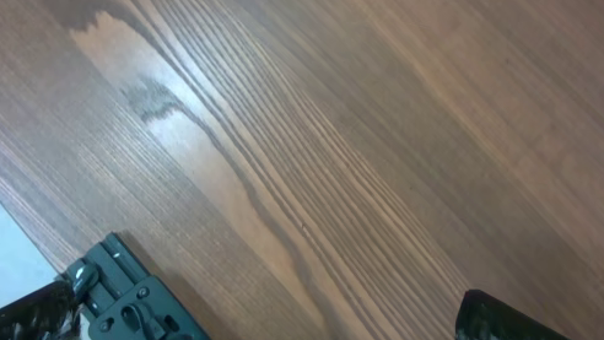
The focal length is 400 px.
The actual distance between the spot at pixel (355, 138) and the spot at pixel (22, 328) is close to 38cm.
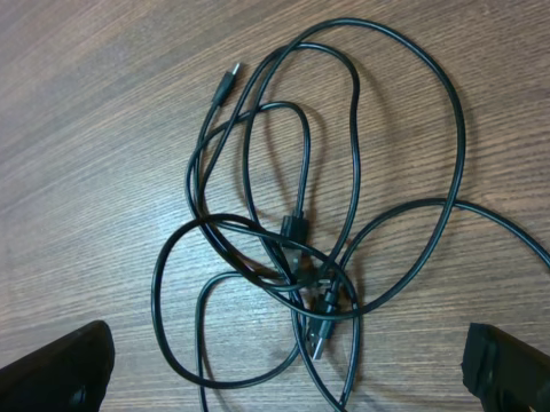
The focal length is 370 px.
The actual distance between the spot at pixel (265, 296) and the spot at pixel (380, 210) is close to 8cm.
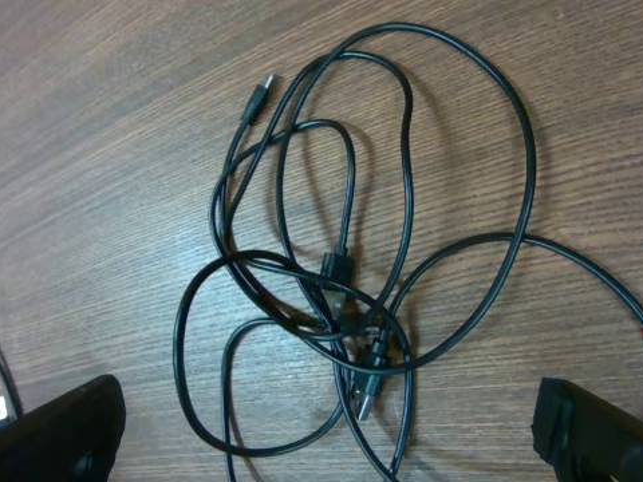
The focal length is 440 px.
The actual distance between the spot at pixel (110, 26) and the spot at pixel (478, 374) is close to 32cm.
